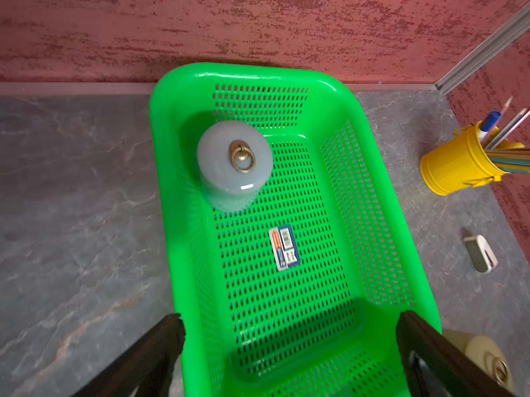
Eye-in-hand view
Up or down, going by the wrist camera, to point the end effector at the green basket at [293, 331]? Reply in plain English.

Direction: down.

What's the z-distance of the green basket from the camera in cm? Reply in plain English.

It's 28.7 centimetres away.

What's the horizontal offset of the green basket from the tool tip in this view in cm? Reply in plain English.

Roughly 0.5 centimetres to the right for the green basket.

